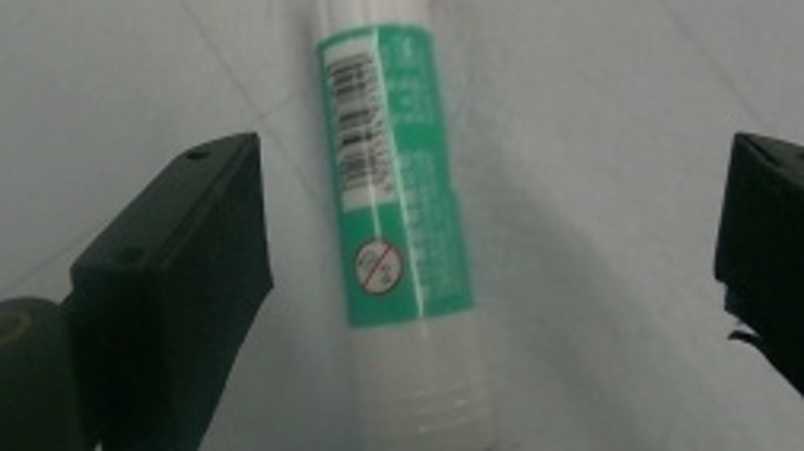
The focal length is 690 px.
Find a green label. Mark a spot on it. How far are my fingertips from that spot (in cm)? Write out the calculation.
Where the fingertips would meet: pixel (485, 179), depth ≈ 11.2 cm
Green label: pixel (405, 274), depth ≈ 13.0 cm
Ahead = object depth - fingertip depth = 13.0 - 11.2 = 1.8 cm
Right of the fingertips ≈ -1.4 cm
Down from the fingertips ≈ 1.9 cm
Distance = √(ahead² + right² + down²) = √(1.8² + (-1.4)² + 1.9²) = 3.0 cm
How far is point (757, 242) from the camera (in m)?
0.09
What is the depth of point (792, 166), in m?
0.09
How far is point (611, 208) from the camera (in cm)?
15.5
